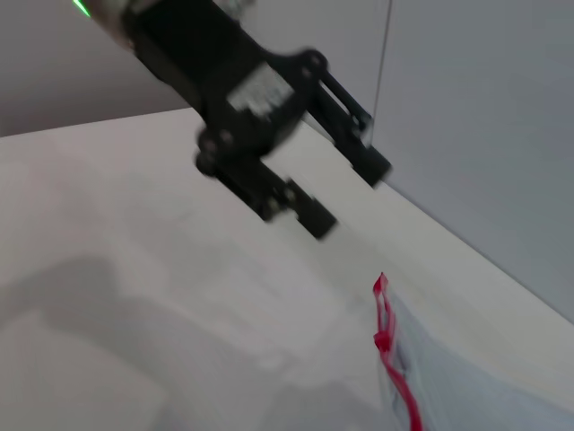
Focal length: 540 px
Along the camera's viewing axis, the spot at pixel x=282, y=153 is 0.713m out.
The camera's distance to the spot at pixel x=392, y=14 is greater than its distance to the spot at pixel x=87, y=361 by 0.161m.
In this image, the depth of the spot at pixel x=543, y=224 is roughly 0.479m.
The depth of the spot at pixel x=254, y=263 minus the depth of the spot at pixel x=209, y=396 comes out to 0.127m.
The spot at pixel x=451, y=99 is at a depth of 0.535m.
